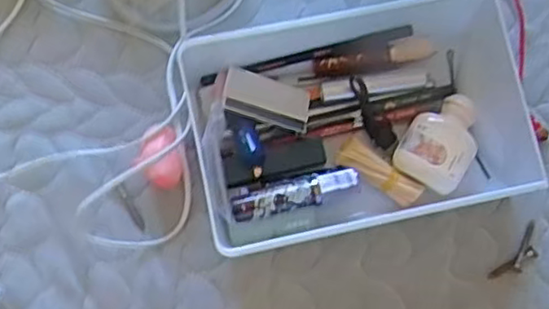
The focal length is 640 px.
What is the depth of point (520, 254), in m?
0.475
